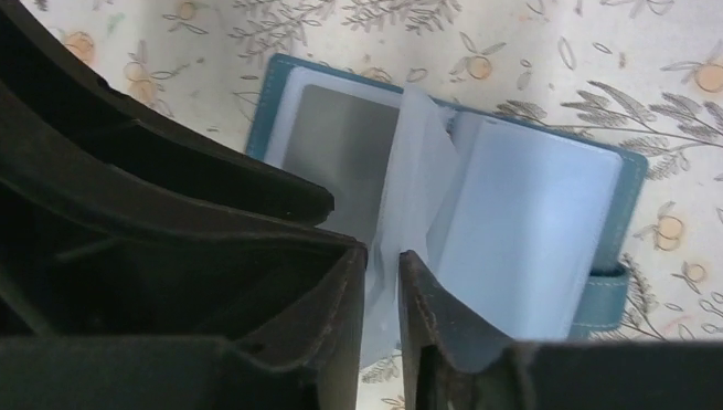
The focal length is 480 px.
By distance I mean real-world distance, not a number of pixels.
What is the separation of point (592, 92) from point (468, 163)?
5.7 cm

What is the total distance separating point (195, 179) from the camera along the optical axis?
143 millimetres

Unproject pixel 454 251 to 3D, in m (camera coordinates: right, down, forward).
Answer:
(0.037, 0.018, 0.189)

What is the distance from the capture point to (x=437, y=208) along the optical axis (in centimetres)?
18.7

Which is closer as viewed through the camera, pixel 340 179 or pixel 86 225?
pixel 86 225

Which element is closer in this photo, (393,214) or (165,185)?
(165,185)

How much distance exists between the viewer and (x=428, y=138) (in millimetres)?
182

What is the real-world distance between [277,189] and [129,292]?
6.1 centimetres

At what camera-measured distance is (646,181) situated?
0.601ft

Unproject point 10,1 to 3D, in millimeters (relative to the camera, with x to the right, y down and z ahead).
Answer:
(-78, -45, 109)

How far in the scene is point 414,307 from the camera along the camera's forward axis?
0.320ft

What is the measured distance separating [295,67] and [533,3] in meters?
0.101

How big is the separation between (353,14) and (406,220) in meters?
0.091

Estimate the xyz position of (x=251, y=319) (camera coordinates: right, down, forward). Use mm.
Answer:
(-31, 32, 135)

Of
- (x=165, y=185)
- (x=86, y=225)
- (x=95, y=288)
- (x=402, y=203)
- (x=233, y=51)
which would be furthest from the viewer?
(x=233, y=51)

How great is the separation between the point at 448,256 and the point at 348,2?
115mm

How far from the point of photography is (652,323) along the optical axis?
185mm

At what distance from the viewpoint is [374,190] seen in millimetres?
197

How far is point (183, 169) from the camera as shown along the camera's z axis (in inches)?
5.49

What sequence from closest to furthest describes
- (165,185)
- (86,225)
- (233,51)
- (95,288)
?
1. (86,225)
2. (95,288)
3. (165,185)
4. (233,51)

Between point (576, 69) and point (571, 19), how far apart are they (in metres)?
0.020

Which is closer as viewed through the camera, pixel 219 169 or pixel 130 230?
pixel 130 230

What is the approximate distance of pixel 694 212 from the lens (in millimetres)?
180
